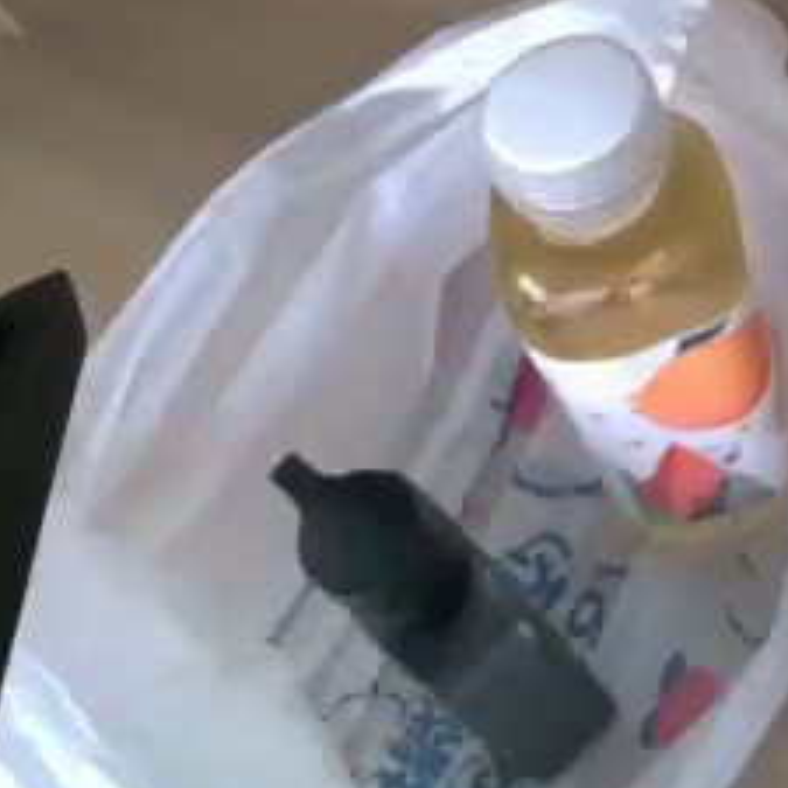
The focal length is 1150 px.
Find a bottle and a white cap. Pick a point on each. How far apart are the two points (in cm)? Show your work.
Bottle: at (618, 236), depth ≈ 26.3 cm
White cap: at (569, 106), depth ≈ 25.1 cm
Offset across the image ≈ 3.0 cm
Depth offset = 26.3 - 25.1 = 1.2 cm
Distance = sqrt(offset across the image^2 + depth offset^2) = sqrt(3.0^2 + 1.2^2) = 3.2 cm
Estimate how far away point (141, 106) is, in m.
0.626
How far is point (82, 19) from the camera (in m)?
0.690
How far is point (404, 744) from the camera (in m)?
0.379
